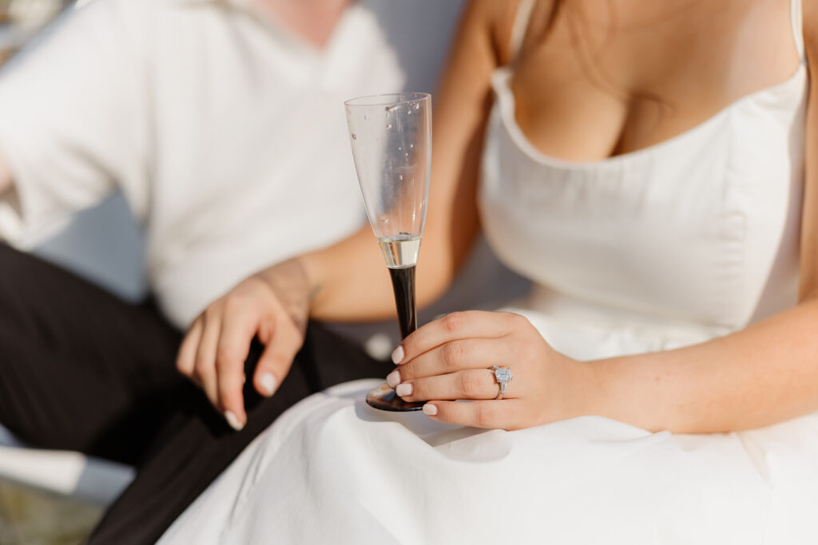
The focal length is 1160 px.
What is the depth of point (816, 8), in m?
0.786
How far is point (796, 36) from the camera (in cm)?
79.7
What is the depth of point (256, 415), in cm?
85.9
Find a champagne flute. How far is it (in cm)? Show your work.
Location: (395, 195)
Edge pixels: (390, 95), (403, 408)
Size in the image = √((403 − 390)² + (408 − 95)²) = 313 px
True size ≈ 19.0 cm
Distance = focal length × true size / size in the image = 1160 × 19.0 / 313 = 70.4 cm
